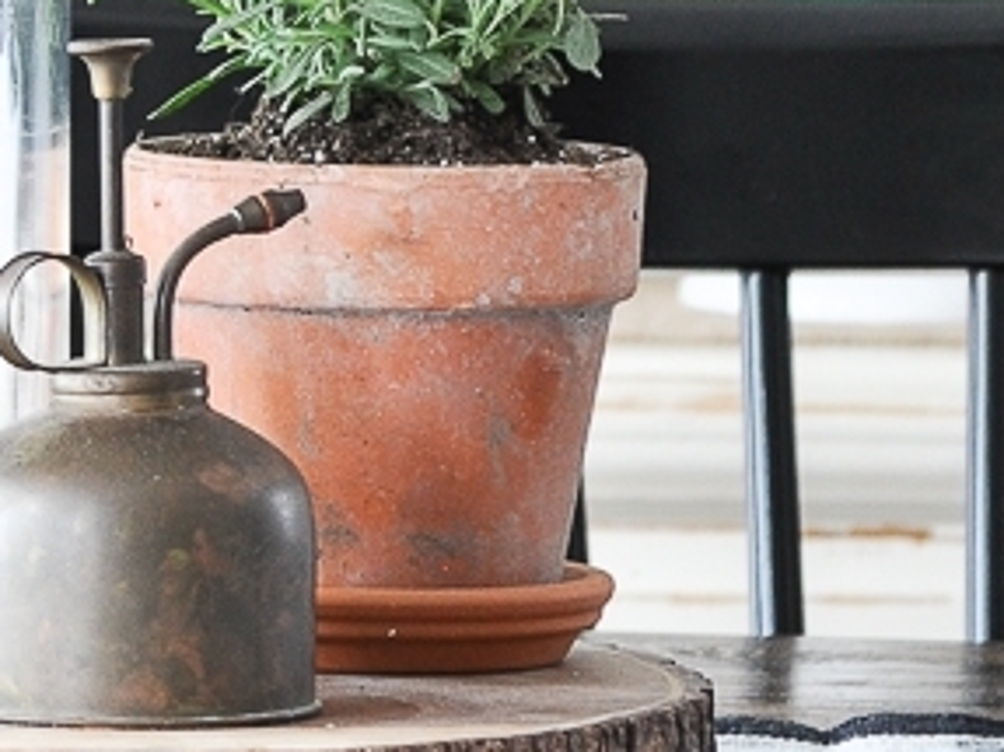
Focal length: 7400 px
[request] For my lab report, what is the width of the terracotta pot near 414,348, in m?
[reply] The width of the terracotta pot near 414,348 is 0.124 metres.
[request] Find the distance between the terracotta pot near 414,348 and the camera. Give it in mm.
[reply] The camera sees the terracotta pot near 414,348 at a depth of 1664 millimetres.
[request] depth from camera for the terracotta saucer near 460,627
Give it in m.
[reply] The estimated depth of the terracotta saucer near 460,627 from the camera is 1.666 metres.
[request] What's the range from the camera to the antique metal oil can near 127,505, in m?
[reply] The antique metal oil can near 127,505 is at a depth of 1.529 metres.
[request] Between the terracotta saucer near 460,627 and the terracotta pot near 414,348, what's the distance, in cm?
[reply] Straight-line distance, the terracotta saucer near 460,627 to the terracotta pot near 414,348: 6.4 centimetres.
